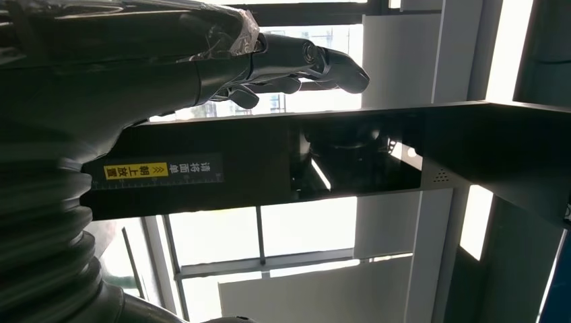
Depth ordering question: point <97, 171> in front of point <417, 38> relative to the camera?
Yes

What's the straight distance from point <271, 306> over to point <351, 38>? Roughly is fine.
~2.6 m

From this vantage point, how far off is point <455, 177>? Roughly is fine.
~0.5 m

